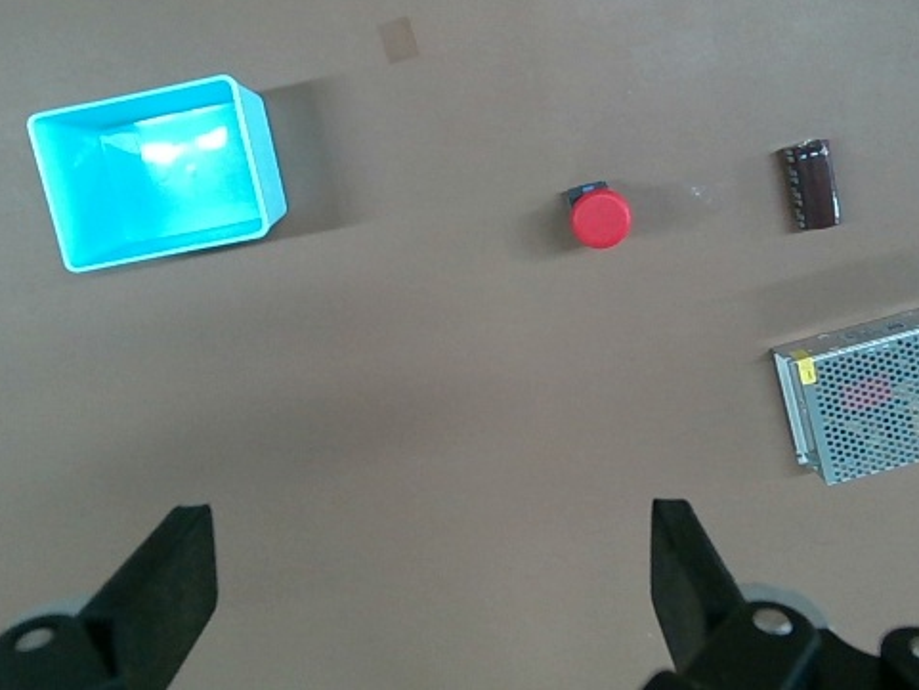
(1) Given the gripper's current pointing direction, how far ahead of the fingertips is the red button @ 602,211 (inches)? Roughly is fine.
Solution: Looks like 13 inches.
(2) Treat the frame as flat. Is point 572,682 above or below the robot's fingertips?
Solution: Point 572,682 appears below the robot's fingertips in the frame.
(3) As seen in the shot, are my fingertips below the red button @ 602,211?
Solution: Yes.
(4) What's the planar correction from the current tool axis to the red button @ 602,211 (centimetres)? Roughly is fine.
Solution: The gripper should go 9 centimetres to the right and 5 centimetres up.
